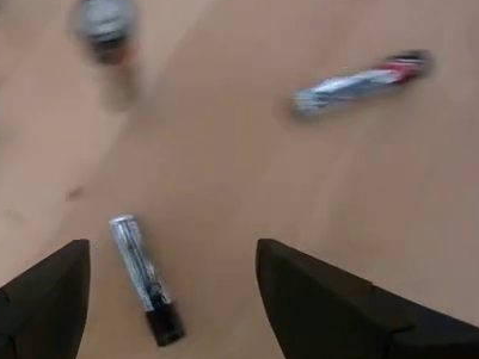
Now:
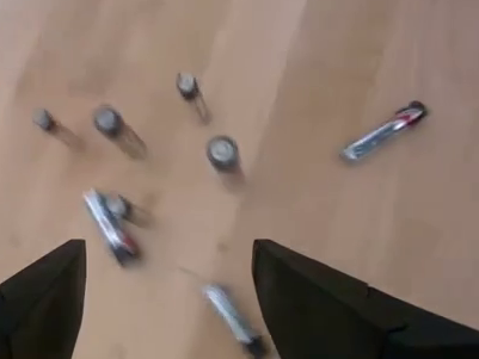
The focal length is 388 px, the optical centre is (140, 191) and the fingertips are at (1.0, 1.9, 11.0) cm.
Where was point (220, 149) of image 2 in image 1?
[108, 11]
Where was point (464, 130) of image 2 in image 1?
[461, 111]
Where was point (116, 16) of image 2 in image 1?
out of view
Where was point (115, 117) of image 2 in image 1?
out of view
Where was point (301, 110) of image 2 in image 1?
[258, 16]
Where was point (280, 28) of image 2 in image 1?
out of view
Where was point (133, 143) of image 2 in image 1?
out of view
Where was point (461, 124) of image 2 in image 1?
[462, 102]
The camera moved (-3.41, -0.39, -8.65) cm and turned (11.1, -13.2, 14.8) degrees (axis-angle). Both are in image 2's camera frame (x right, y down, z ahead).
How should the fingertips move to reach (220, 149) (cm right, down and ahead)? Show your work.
Same point in image 1: (108, 11)
Lens distortion: small
Without the rotation = (108, 11) rotated by (-11.1, 13.2, -14.8) degrees = (164, 98)
Disparity in x = 164 - 220 = -56 px
Pixels from centre = 164 - 140 = 24 px
Depth = (focal length * move right - pixels from centre * move ahead) / disparity = (388 * (-3.41) - 24 * (-8.65)) / (-56) = (-1323.08 - (-207.6)) / (-56) = -1115.48 / (-56) = 19.9 cm
Right of the camera = (x - centre x) * depth / focal length = (220 - 140) * 19.9 / 388 = 4.1 cm
Down from the camera = (y - centre y) * depth / focal length = (149 - 191) * 19.9 / 388 = -2.2 cm
Offset = (right, down, depth) - fingertips = (4.1, -2.2, 19.9) - (1.0, 1.9, 11.0) = (3.1, -4.1, 8.9) cm
Between the fingers? no
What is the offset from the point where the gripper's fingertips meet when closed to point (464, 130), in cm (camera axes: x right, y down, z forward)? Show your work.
Same point in image 1: (461, 111)
Lens distortion: small
Without the rotation = (461, 111) rotated by (-11.1, 13.2, -14.8) degrees = (595, 69)
Disparity in x = 595 - 464 = 131 px
Pixels from centre = 595 - 140 = 455 px
Depth = (focal length * move right - pixels from centre * move ahead) / disparity = (388 * (-3.41) - 455 * (-8.65)) / 131 = (-1323.08 - (-3935.75)) / 131 = 2612.67 / 131 = 19.9 cm
Right of the camera ~ 16.8 cm
Down from the camera ~ -3.2 cm
Offset = (right, down, depth) - fingertips = (16.8, -3.2, 19.9) - (1.0, 1.9, 11.0) = (15.8, -5.1, 8.9) cm
Between the fingers? no
